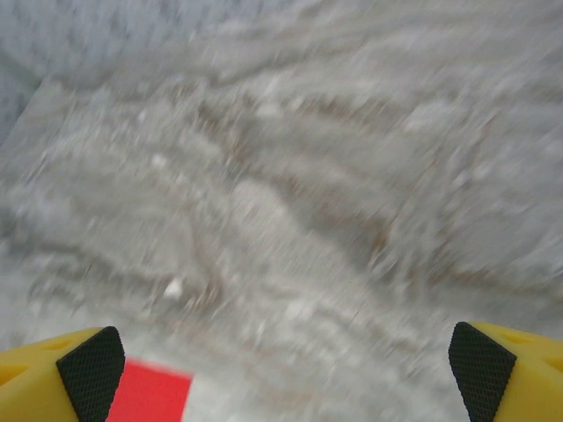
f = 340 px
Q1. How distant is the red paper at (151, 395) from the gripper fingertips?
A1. Around 26.0 cm

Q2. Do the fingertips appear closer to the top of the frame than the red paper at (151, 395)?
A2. Yes

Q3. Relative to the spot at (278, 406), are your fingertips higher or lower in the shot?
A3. Higher

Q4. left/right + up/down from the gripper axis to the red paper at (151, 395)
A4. Left: 11.3 cm, down: 19.6 cm

